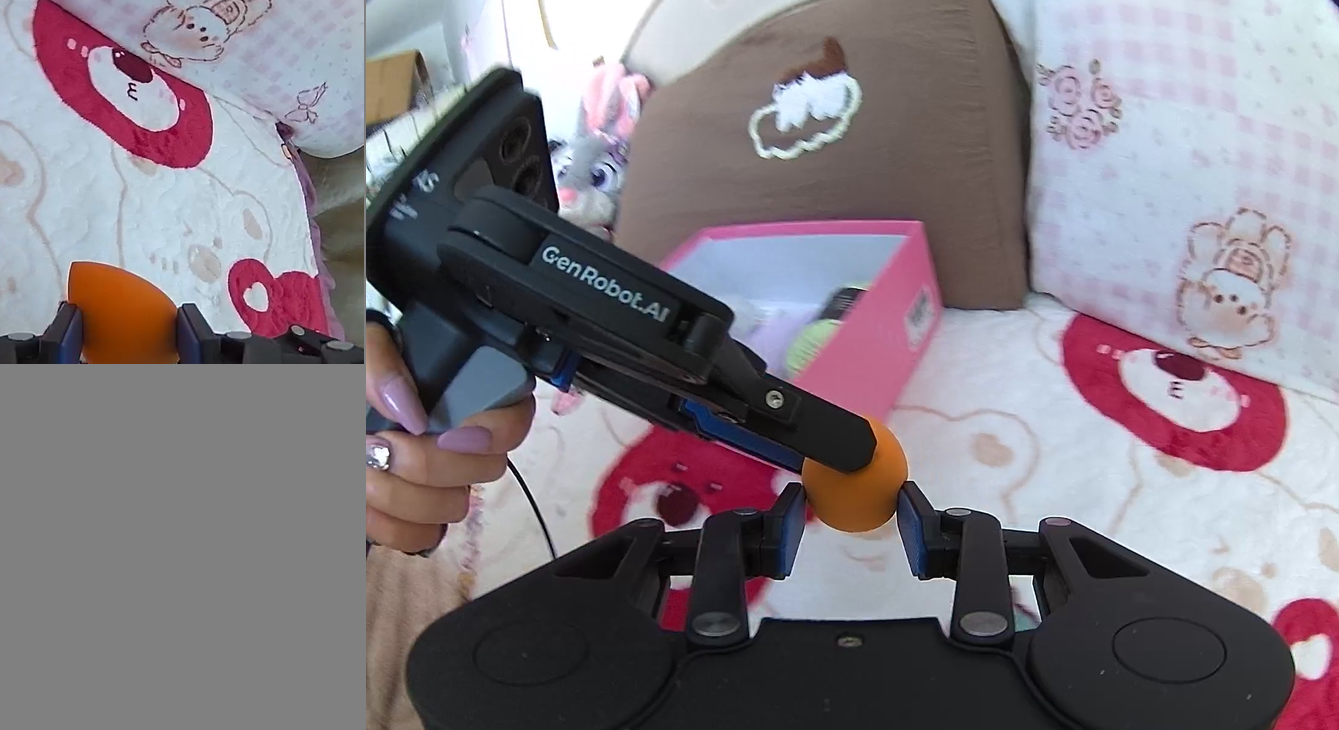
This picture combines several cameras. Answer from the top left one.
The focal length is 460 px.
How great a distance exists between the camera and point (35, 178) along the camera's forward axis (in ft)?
1.055

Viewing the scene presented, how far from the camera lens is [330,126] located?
2.083 feet

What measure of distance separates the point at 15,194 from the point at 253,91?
33.1 cm

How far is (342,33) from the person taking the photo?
49.1 cm

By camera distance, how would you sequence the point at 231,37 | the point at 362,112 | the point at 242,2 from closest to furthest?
the point at 242,2, the point at 231,37, the point at 362,112

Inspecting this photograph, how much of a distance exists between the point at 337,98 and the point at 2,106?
43.6cm

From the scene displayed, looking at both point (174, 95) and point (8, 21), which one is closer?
point (8, 21)

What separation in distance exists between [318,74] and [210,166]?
191 mm

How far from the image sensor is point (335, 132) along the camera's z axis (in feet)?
2.135

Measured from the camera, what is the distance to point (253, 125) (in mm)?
578

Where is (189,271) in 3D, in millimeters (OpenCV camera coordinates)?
(7, 80, 409)

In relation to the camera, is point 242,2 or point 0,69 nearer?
point 0,69

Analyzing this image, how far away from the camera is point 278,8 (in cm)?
44.0

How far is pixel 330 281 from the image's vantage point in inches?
22.92

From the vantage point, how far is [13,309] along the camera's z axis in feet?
0.905

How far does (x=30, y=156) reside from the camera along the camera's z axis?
0.324 meters

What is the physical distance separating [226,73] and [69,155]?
0.228 meters

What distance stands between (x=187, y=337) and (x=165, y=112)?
0.347 m

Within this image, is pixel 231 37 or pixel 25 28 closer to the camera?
pixel 25 28

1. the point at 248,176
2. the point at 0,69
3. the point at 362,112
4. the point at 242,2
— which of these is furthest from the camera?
the point at 362,112

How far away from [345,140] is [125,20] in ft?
1.341

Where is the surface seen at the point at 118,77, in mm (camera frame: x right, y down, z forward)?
(-58, -98, 423)

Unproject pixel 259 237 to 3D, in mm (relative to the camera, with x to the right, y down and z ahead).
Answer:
(86, 60, 504)
